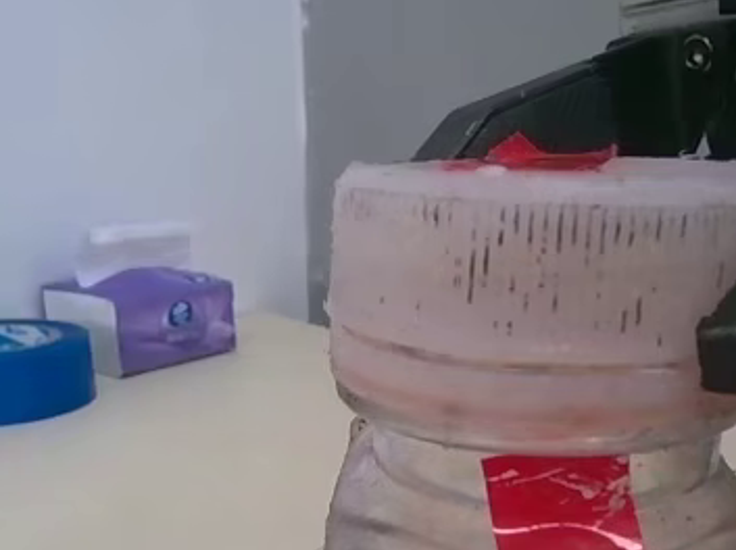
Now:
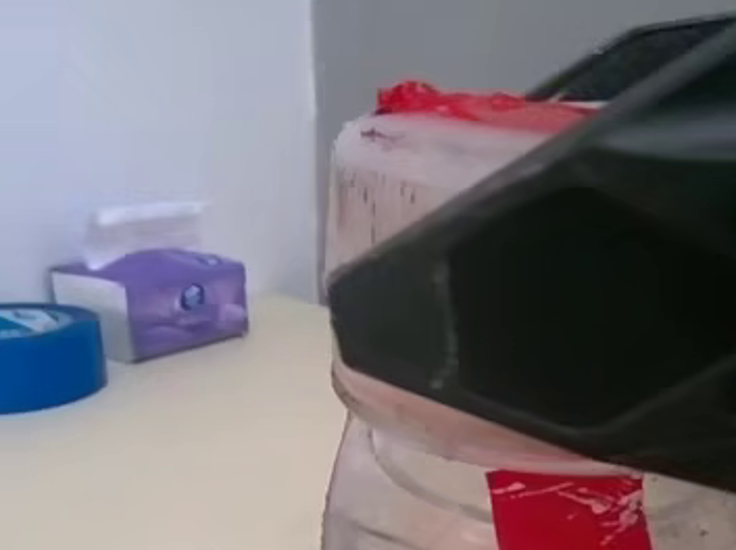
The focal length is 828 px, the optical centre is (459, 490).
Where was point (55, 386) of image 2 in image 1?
[44, 399]
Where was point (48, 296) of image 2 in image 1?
[40, 312]
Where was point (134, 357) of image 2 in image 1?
[123, 372]
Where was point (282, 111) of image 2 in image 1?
[271, 135]
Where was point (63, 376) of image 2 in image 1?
[53, 389]
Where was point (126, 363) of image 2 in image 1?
[114, 377]
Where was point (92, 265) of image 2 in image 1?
[84, 282]
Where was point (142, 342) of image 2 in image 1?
[131, 357]
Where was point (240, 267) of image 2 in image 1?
[228, 285]
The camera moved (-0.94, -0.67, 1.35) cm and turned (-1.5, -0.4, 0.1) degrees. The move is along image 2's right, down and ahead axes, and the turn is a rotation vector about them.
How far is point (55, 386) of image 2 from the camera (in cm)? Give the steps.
Match in image 1: (44, 399)
Lens distortion: small
Without the rotation = (44, 399) rotated by (1.5, 0.4, -0.1) degrees = (50, 378)
Disparity in y = 378 - 386 = -8 px, too small to triangulate
Depth by eye ≈ 51.9 cm
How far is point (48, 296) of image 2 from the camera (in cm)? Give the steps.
Match in image 1: (40, 312)
Lens distortion: small
Without the rotation = (40, 312) rotated by (1.5, 0.4, -0.1) degrees = (44, 291)
Disparity in y = 291 - 296 = -5 px, too small to triangulate
Depth by eye ≈ 62.9 cm
